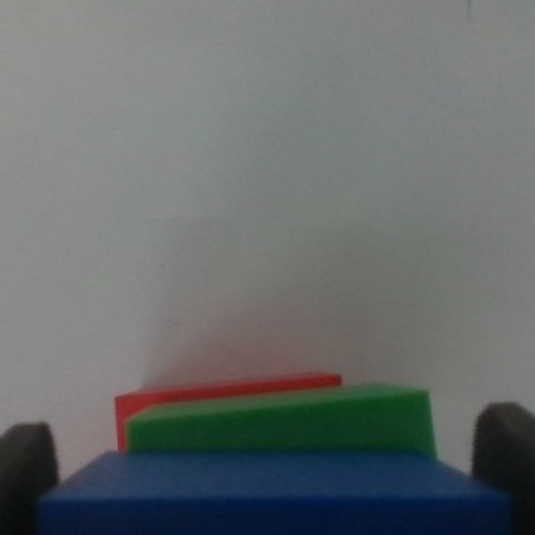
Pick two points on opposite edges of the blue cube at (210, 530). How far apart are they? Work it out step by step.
Actual size: about 5.3 cm
Edges: (40, 530), (508, 530)
Size in the image = 508 - 40 = 468 px
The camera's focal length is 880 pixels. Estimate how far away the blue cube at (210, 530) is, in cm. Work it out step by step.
Depth = focal length * actual size / size in the image = 880 * 5.3 / 468 = 10.0 cm
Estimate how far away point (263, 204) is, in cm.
24.9
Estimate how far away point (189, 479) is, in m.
0.126
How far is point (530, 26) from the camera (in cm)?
25.5
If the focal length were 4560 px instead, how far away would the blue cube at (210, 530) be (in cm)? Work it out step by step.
Depth = focal length * actual size / size in the image = 4560 * 5.3 / 468 = 51.6 cm
